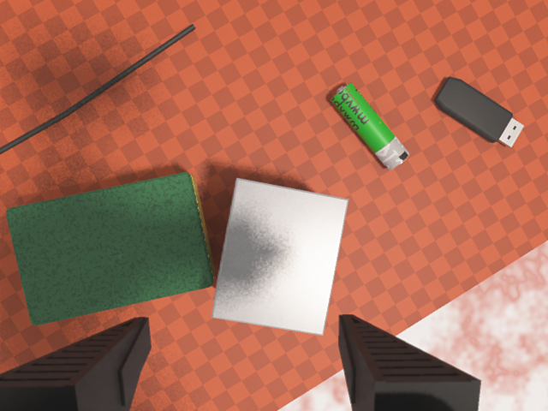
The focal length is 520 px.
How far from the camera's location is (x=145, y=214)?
0.787 ft

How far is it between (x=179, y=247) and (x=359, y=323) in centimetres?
13.3

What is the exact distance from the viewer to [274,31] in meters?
0.28

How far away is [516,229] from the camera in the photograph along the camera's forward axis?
0.29 m

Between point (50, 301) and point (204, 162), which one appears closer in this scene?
point (50, 301)

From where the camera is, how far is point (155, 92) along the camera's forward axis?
27.5cm

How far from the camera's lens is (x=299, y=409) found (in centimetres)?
28.7

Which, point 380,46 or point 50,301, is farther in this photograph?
point 380,46

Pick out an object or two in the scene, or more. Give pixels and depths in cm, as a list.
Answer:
- block [279,257]: 21.7 cm
- sponge [111,247]: 23.9 cm
- plug [478,112]: 28.3 cm
- battery [370,126]: 27.1 cm

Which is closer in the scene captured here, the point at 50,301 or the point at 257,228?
the point at 257,228

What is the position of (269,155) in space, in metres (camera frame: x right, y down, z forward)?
(-0.003, -0.027, 0.281)

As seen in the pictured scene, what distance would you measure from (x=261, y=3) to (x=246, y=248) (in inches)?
5.59

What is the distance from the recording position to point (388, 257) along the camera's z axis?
0.944 feet

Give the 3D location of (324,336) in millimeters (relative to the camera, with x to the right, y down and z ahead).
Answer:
(28, 73, 286)

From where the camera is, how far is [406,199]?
28.8cm

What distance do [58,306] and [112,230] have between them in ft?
0.14

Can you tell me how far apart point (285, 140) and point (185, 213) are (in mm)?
74

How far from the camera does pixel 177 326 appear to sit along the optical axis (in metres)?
0.28
